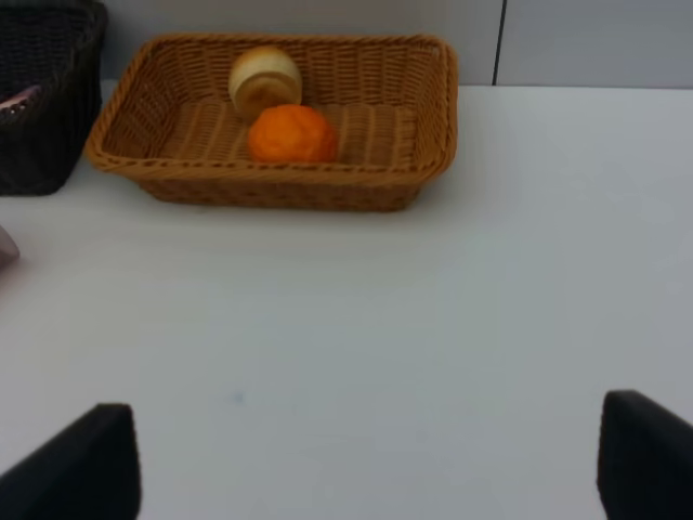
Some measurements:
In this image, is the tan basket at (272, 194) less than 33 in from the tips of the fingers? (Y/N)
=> Y
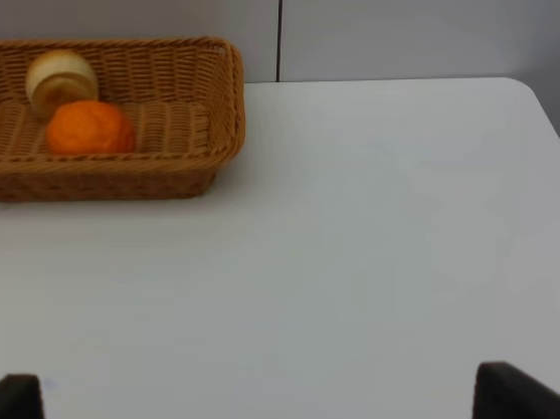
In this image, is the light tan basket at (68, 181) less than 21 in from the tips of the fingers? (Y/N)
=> Y
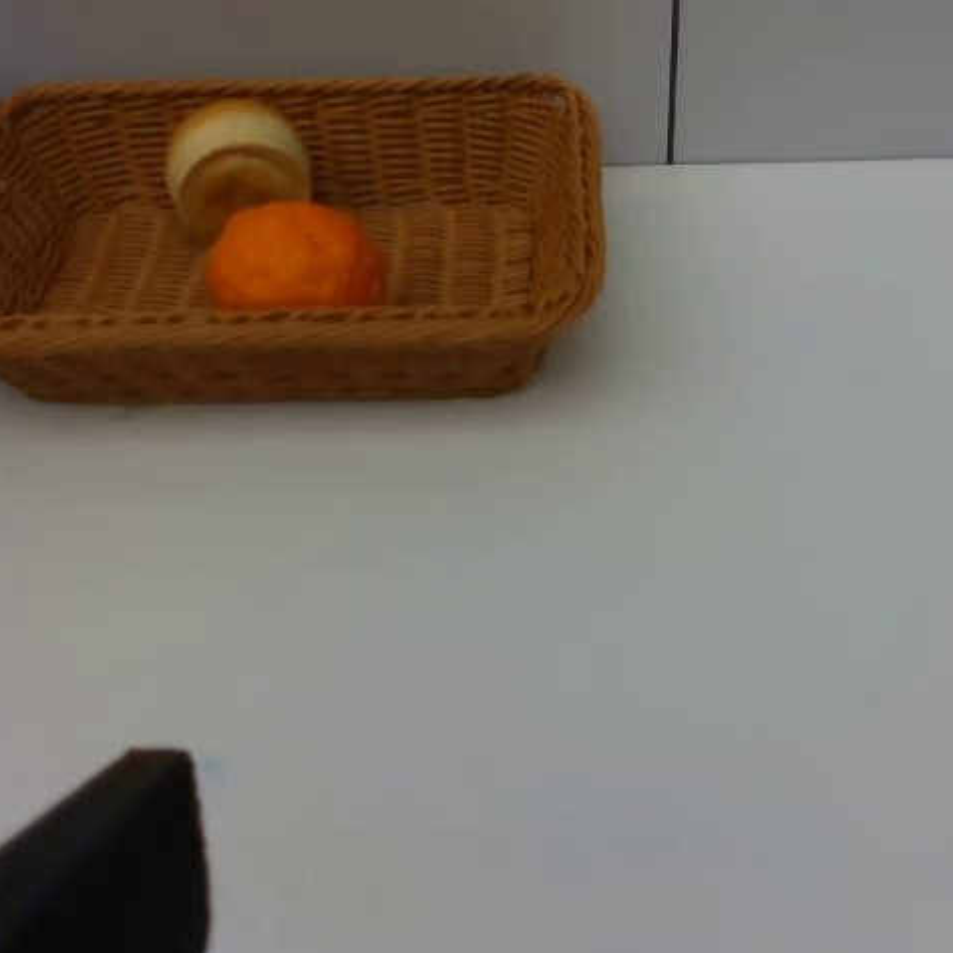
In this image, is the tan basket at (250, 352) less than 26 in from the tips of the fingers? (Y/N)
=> Y
